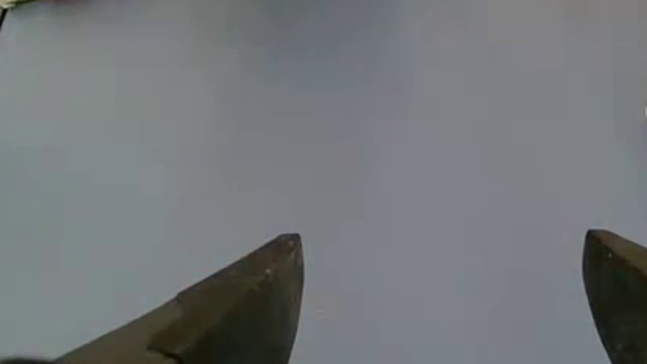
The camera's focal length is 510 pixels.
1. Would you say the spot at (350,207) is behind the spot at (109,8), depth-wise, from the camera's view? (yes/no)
No.
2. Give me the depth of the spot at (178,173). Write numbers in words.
Fourteen inches.
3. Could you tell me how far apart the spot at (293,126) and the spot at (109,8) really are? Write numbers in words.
Nine inches.
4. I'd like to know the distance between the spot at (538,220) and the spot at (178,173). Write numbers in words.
Nine inches.
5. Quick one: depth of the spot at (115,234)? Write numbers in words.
Thirteen inches.
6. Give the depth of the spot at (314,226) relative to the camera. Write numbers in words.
Twelve inches.
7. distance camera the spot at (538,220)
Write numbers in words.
Eleven inches.
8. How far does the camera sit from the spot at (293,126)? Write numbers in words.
Fourteen inches.
